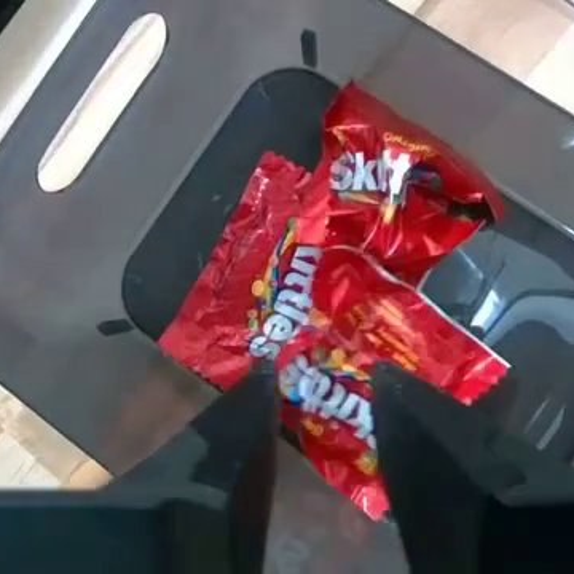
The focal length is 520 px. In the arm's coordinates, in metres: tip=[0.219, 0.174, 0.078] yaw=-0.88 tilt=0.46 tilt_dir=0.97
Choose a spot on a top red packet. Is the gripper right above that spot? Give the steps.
Top red packet: at (322, 401)
Going straight down, the gripper lands at: (336, 366)
Error right in the image ≈ -0.005 m
Error up in the image ≈ -0.012 m
Image right, in the arm's axes = (cos(yaw), sin(yaw)) = (cos(-0.88), sin(-0.88)) = (0.637, -0.771)
Image up, in the arm's axes = (-sin(yaw), cos(yaw)) = (0.771, 0.637)
Move = error right × image right + error up × image up = -0.005 × (0.637, -0.771) + (-0.012) × (0.771, 0.637) = (-0.012, -0.004) m
Goal = tip + move = (0.219, 0.174) + (-0.012, -0.004) = (0.207, 0.170) m
Distance to move = √((-0.012)² + (-0.004)²) = 0.013 m
Lined up (within 0.02 m)? 0.013 < 0.02, so yes
